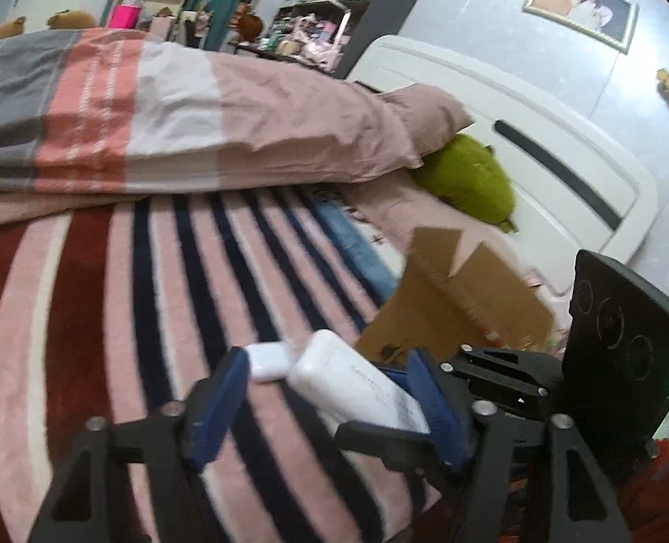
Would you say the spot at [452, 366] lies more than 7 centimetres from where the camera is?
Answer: Yep
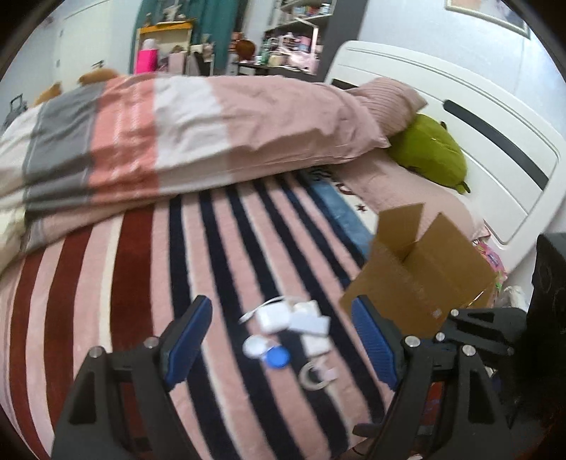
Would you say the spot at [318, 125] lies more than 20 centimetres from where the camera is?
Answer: Yep
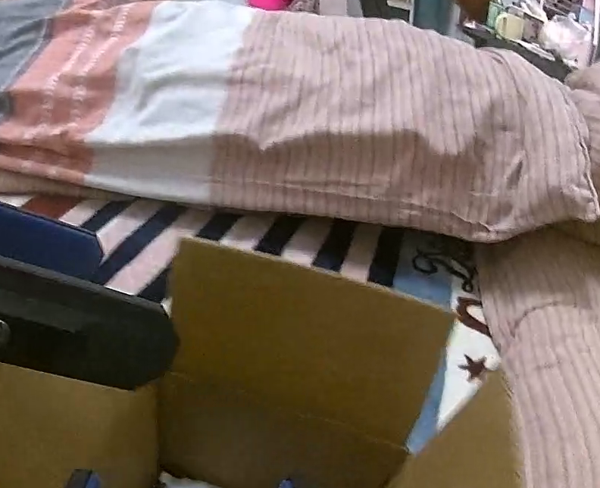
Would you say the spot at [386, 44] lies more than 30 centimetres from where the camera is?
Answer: Yep
